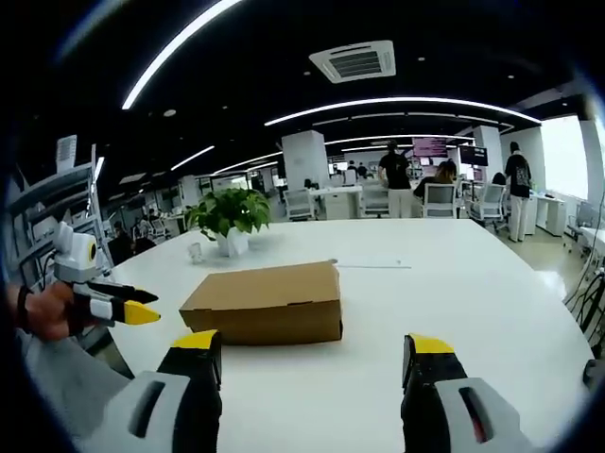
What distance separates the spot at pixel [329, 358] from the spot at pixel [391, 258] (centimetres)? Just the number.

41.2

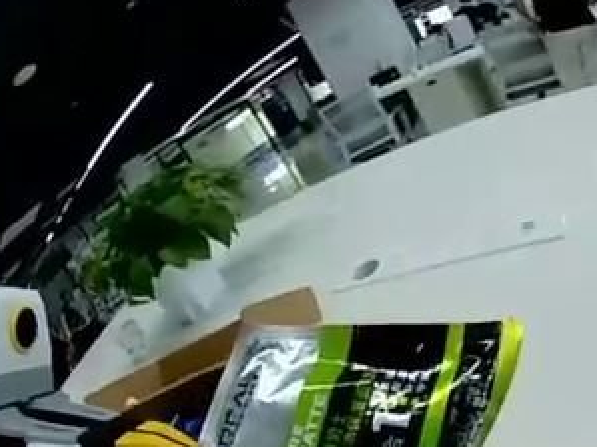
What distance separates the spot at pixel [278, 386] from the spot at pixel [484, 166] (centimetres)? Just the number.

55.9

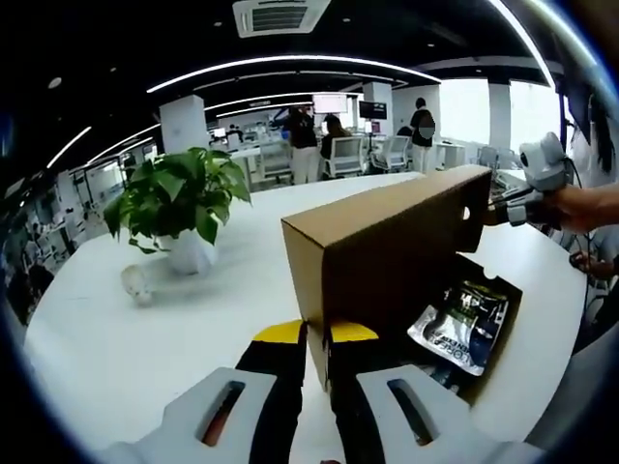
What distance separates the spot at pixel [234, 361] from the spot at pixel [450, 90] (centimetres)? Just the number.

647.4

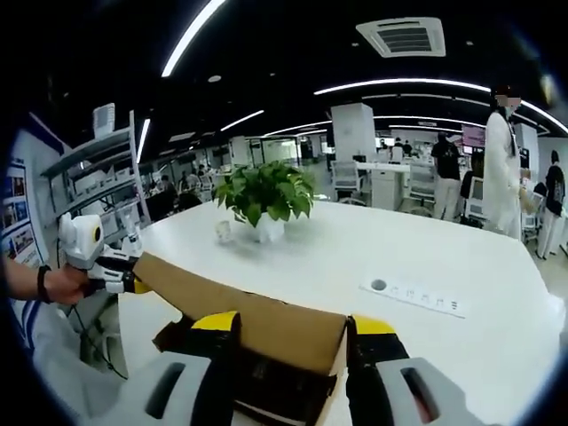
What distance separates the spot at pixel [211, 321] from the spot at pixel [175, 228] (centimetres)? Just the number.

118.0

